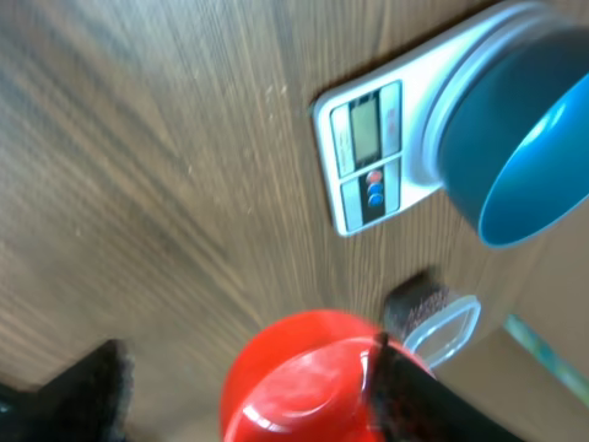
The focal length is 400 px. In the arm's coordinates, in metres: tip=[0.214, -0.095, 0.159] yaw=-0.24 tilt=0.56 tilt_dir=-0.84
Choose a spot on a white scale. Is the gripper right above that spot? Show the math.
White scale: pixel (379, 116)
Going straight down, the gripper lands at: (101, 83)
Error right in the picture ≈ 0.177 m
Error up in the picture ≈ -0.050 m
Picture right, in the arm's axes = (cos(yaw), sin(yaw)) = (cos(-0.24), sin(-0.24)) = (0.971, -0.238)
Picture up, in the arm's axes = (-sin(yaw), cos(yaw)) = (0.238, 0.971)
Move = error right · picture right + error up · picture up = 0.177 · (0.971, -0.238) + (-0.050) · (0.238, 0.971) = (0.160, -0.091) m
Target = tip + move = (0.214, -0.095) + (0.160, -0.091) = (0.374, -0.186) m
Length of the move = √(0.160² + (-0.091)²) = 0.184 m
Lined up (within 0.02 m)? 0.184 ≥ 0.02, so no
